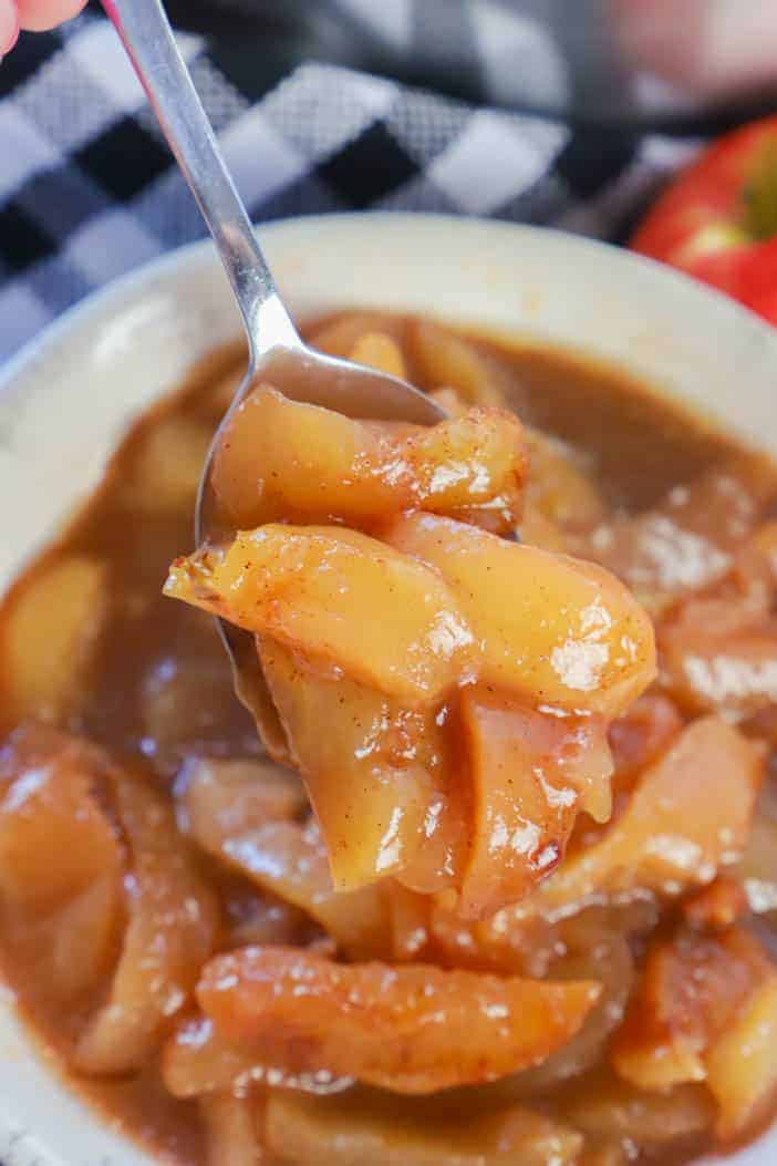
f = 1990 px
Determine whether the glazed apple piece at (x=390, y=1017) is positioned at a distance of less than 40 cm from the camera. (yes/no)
Yes

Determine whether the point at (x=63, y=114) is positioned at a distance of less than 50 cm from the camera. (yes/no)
Yes

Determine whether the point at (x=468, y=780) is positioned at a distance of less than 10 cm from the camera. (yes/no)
No

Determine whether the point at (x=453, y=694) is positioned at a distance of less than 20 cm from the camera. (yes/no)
No

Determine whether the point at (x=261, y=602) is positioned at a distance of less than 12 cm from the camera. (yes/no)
No

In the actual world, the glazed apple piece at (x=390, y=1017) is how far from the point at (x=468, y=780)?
4.9 cm

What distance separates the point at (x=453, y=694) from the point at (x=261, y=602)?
2.8 cm

